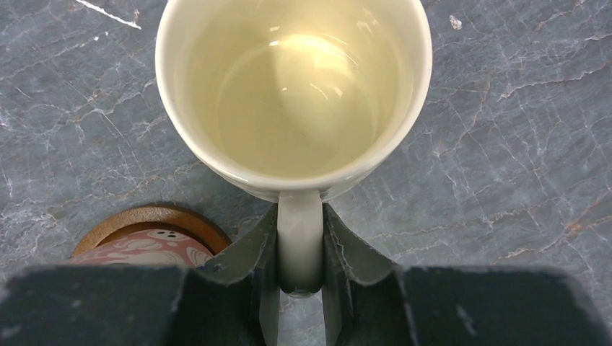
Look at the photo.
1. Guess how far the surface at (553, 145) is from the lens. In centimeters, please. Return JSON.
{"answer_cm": 20.5}
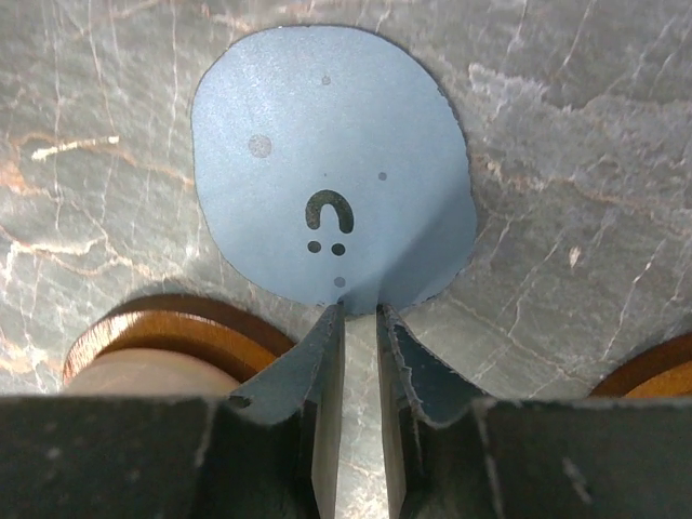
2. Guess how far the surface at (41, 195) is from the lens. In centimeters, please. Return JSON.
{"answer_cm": 16.0}
